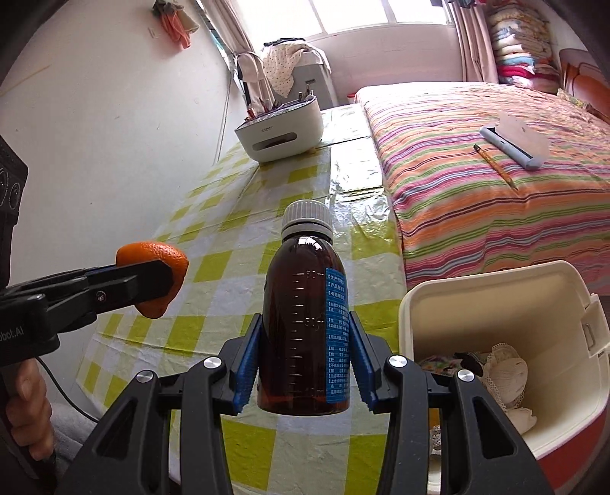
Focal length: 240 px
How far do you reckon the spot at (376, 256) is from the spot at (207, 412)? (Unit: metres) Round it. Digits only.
0.21

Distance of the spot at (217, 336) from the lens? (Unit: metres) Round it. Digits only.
0.23

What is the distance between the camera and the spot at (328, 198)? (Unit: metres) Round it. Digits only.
0.34

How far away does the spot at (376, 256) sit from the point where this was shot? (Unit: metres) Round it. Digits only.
0.23

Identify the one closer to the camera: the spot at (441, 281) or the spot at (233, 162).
spot at (441, 281)

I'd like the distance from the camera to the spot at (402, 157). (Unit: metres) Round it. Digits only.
0.39

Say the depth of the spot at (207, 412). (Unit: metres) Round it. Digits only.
0.05

